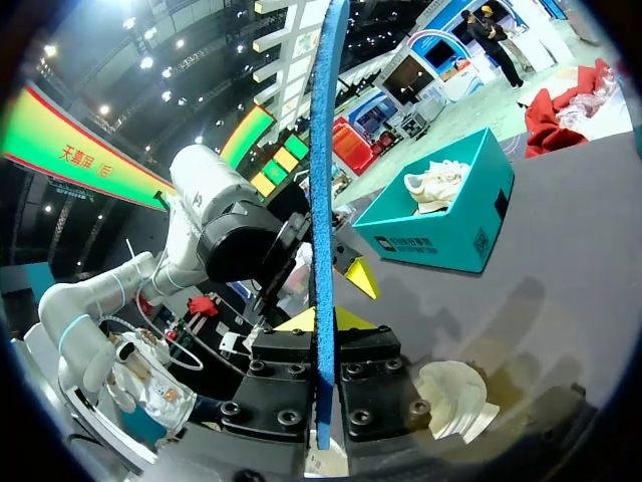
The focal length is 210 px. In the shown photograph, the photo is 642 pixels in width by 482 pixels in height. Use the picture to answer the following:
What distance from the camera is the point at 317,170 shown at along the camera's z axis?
6.7cm

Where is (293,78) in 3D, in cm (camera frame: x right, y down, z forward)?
(-122.2, -577.9, 651.8)

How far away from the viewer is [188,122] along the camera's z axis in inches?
195.56

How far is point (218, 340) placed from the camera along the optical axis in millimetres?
1720

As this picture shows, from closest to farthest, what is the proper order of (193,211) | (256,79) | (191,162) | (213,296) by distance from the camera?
(193,211), (191,162), (213,296), (256,79)

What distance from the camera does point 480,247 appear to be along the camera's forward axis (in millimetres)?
290

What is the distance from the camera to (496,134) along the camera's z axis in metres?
1.968

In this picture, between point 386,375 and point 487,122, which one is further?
point 487,122

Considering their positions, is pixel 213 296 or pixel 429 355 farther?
pixel 213 296

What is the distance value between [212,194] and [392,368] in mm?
253

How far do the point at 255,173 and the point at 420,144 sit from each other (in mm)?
5763

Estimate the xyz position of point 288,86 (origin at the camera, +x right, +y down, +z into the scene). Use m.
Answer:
(-1.428, -5.534, 6.731)

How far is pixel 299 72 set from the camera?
6444 mm

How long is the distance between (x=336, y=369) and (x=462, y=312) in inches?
11.71

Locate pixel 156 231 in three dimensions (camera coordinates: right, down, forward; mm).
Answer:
(-5881, 14, 5713)

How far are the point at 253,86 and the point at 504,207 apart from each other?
796.7 centimetres

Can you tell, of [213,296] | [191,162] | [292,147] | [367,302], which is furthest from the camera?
[292,147]

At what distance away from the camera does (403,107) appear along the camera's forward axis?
619.1 cm

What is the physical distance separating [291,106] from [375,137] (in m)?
3.664

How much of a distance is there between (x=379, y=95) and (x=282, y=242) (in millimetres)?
8724

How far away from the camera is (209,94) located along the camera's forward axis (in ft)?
15.687

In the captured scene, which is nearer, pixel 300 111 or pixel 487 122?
pixel 487 122

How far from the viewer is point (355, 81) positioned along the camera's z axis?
761.8 cm
